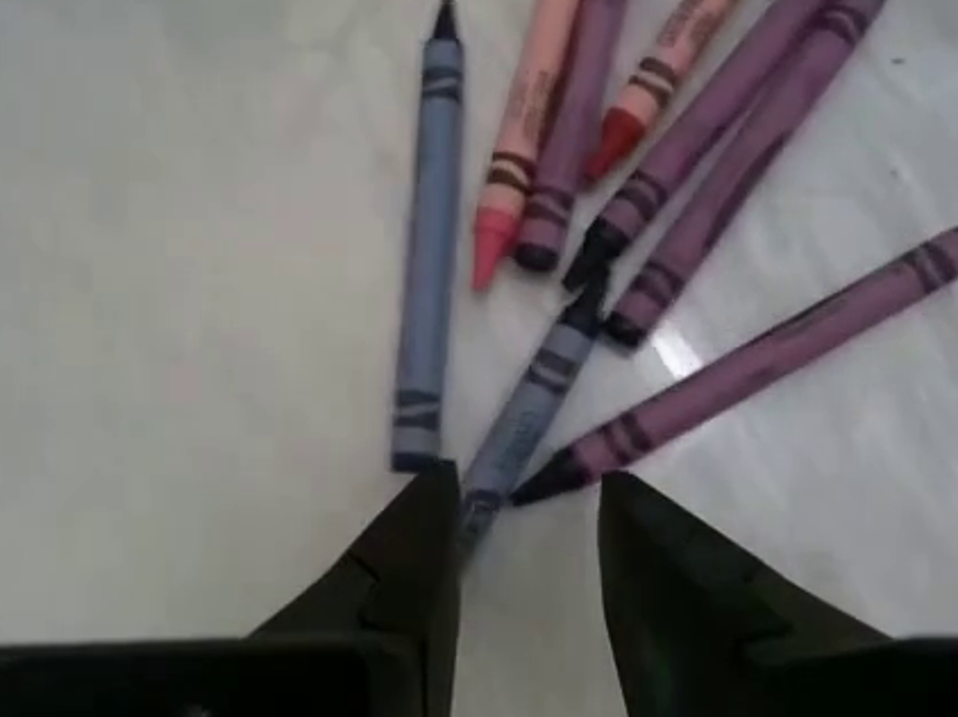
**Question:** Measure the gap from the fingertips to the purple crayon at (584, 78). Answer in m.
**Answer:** 0.091 meters, roughly.

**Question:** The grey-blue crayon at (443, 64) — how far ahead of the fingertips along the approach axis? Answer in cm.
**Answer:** 7.1 centimeters.

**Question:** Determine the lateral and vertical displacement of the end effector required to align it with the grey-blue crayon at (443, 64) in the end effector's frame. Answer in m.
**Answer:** Move the gripper 0.014 meters to the left and 0.063 meters up.

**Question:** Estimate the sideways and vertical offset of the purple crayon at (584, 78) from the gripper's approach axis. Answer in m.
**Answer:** To center the purple crayon at (584, 78) on the tool axis, the gripper moves 0.015 meters to the right and 0.060 meters up.

